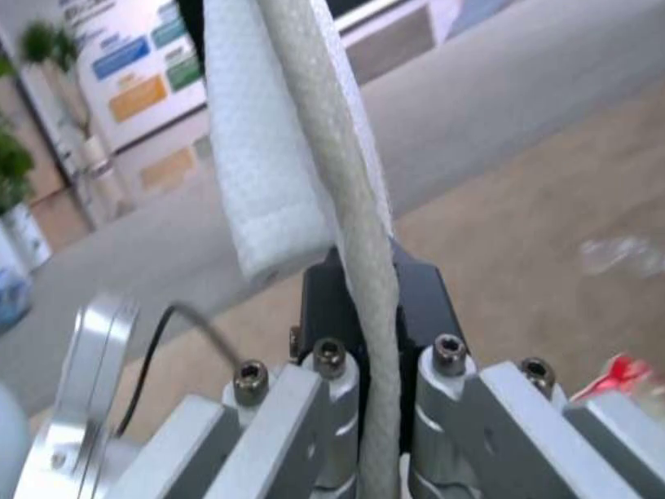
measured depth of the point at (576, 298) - 78.5 cm.
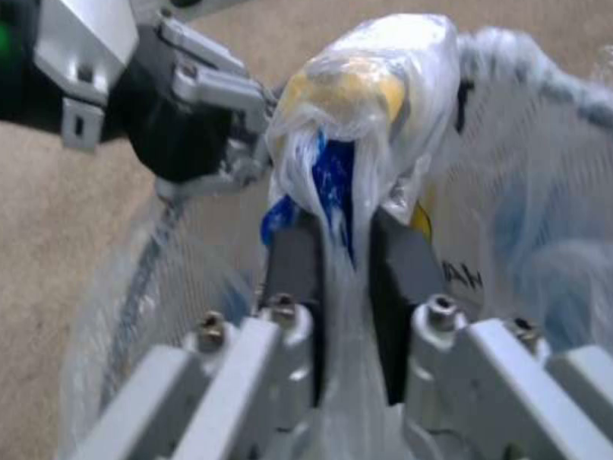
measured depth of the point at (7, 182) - 83.4 cm.
